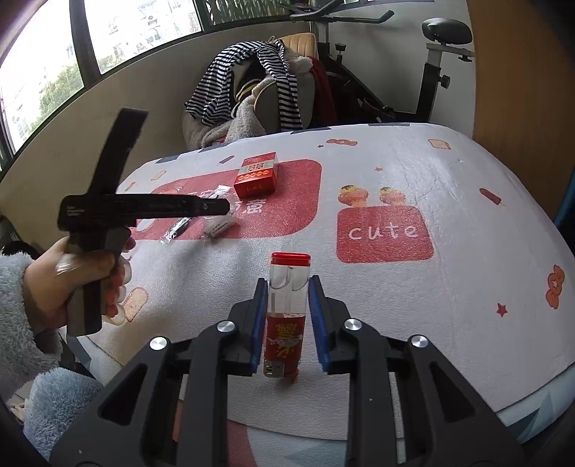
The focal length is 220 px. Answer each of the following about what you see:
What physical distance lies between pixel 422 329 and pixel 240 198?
27.3 centimetres

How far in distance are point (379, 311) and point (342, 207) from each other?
0.130 metres

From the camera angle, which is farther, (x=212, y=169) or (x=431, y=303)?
(x=212, y=169)

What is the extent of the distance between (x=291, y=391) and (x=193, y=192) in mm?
350

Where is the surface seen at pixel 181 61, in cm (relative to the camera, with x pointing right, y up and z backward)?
(-55.5, 88.3, -79.9)

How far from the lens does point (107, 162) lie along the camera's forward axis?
125 mm

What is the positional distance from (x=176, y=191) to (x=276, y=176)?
21.7cm

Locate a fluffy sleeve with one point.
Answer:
(18, 317)

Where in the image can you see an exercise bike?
[431, 72]

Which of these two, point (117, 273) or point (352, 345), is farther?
point (117, 273)

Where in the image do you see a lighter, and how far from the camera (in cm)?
[289, 287], 11.7 cm

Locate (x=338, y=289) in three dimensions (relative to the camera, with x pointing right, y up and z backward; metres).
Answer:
(0.041, -0.048, -0.171)

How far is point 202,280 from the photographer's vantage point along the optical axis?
21.2 centimetres

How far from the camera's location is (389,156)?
1.019 ft

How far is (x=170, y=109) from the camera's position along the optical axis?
0.908m

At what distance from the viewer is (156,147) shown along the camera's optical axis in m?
0.961

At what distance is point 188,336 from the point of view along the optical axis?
16.6 cm

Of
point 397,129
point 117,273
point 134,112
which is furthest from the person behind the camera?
point 397,129

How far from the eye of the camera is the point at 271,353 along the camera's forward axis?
110mm

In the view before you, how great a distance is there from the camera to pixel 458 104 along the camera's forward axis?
2.159 feet
